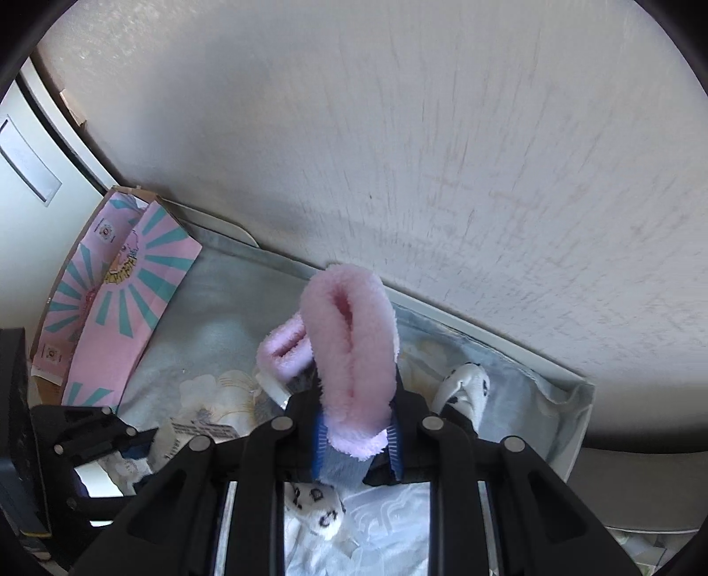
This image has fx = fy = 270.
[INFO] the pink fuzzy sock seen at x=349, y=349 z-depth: 4.2 in.
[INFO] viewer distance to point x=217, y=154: 6.4 in.
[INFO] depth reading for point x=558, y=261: 4.2 in.
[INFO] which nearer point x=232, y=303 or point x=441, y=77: Point x=441, y=77.
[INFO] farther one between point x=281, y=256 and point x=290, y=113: Point x=281, y=256.
